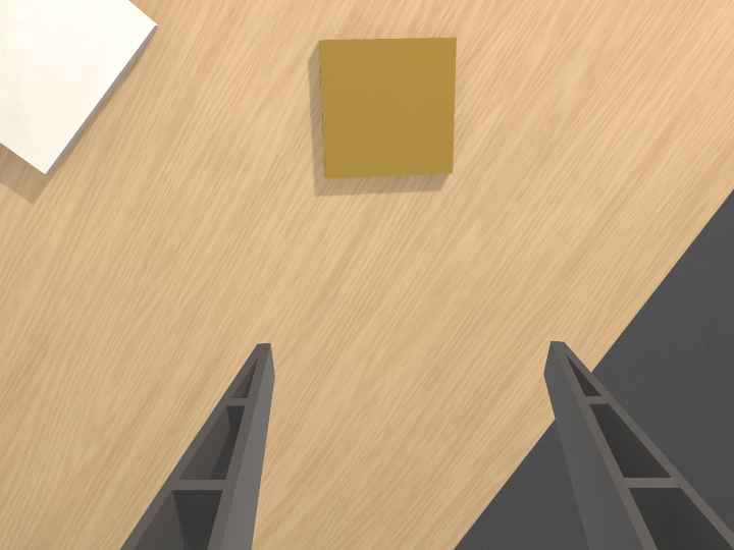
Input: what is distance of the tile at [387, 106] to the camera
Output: Approx. 36.0 centimeters.
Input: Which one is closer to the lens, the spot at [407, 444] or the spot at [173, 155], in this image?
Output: The spot at [173, 155].
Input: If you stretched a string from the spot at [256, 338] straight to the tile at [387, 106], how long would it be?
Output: Approx. 17.1 centimeters.
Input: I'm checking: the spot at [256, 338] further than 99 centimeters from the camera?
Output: No.
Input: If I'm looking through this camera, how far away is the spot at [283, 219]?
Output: Approx. 38.2 centimeters.
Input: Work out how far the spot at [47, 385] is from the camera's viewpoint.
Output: Approx. 40.3 centimeters.
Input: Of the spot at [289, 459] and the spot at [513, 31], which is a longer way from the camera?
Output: The spot at [289, 459].
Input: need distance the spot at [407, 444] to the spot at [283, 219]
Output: Approx. 18.9 centimeters.
